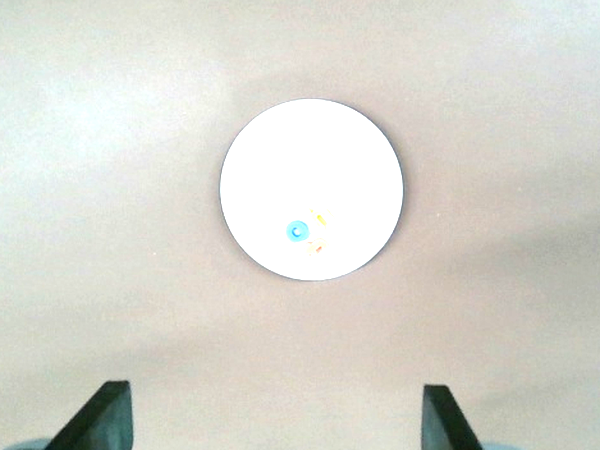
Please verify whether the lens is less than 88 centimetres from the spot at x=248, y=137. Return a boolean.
true
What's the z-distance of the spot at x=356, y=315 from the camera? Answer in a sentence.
The spot at x=356, y=315 sits about 59.1 centimetres away.
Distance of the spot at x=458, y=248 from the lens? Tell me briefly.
Looks like 56.2 centimetres.
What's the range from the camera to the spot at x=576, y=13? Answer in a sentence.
That's 49.8 centimetres.
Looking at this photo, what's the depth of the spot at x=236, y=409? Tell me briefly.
Depth: 63.3 centimetres.
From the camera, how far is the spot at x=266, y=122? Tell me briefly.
53.6 centimetres from the camera.
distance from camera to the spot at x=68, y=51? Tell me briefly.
Around 55.4 centimetres.
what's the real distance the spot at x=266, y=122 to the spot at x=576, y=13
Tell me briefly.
roughly 34.3 centimetres
